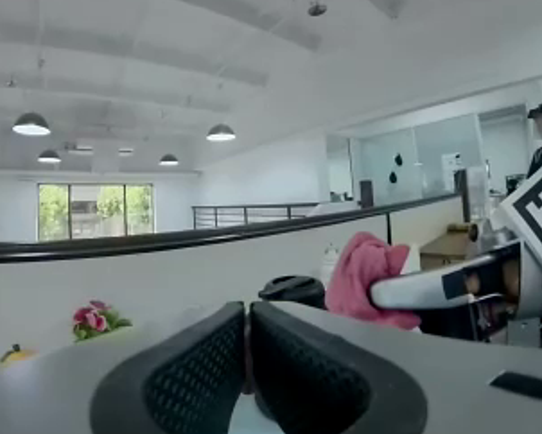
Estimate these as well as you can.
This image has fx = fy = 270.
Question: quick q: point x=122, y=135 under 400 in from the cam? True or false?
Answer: true

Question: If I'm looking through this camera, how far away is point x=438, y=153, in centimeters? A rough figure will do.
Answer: Roughly 458 cm.

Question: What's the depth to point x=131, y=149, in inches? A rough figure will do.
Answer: The depth is 217 in.

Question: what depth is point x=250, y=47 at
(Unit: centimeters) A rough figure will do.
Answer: Close to 398 cm.

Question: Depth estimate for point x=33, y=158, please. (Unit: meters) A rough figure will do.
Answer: I'd say 4.68 m.

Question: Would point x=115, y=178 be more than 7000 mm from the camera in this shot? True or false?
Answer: false

